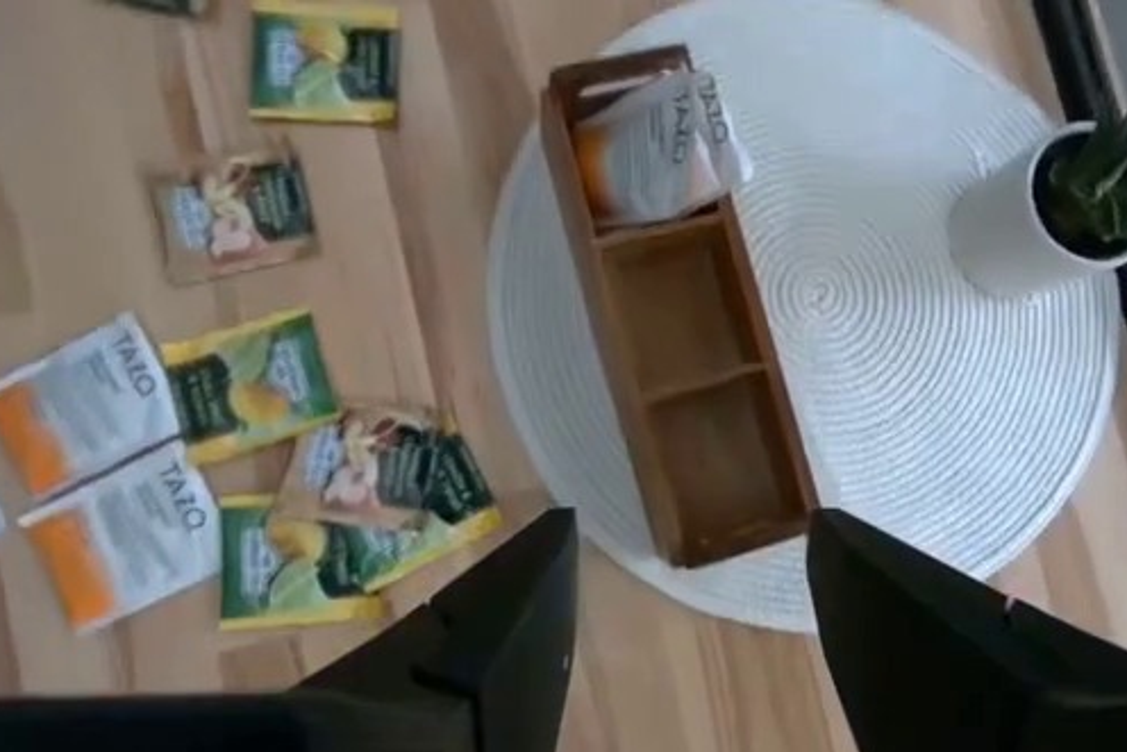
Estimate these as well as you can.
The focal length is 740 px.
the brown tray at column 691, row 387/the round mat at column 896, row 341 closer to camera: the brown tray
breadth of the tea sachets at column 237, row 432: 7.5 cm
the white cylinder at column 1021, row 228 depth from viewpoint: 36.7 cm
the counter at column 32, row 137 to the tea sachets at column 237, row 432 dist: 18.7 cm
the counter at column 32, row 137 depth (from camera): 37.2 cm
